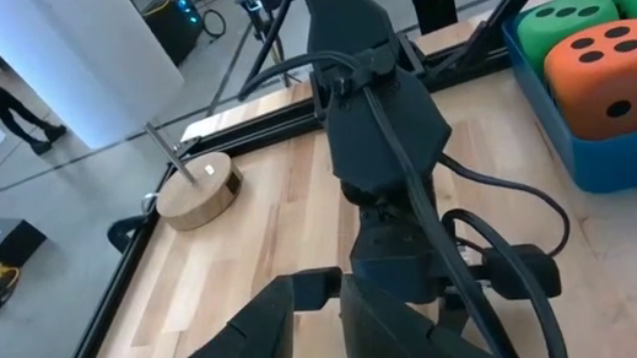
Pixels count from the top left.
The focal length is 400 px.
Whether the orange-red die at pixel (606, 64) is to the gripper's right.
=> Yes
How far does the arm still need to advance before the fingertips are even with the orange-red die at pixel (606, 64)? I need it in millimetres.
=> Something like 259 mm.
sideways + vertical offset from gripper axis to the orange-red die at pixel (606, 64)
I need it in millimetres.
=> Go 261 mm right and 65 mm up.
